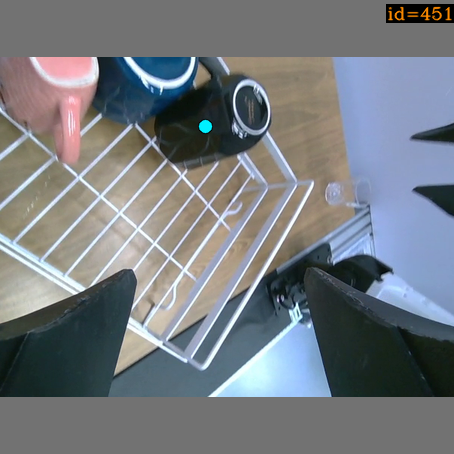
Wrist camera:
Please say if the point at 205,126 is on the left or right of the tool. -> left
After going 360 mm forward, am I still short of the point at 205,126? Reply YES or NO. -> NO
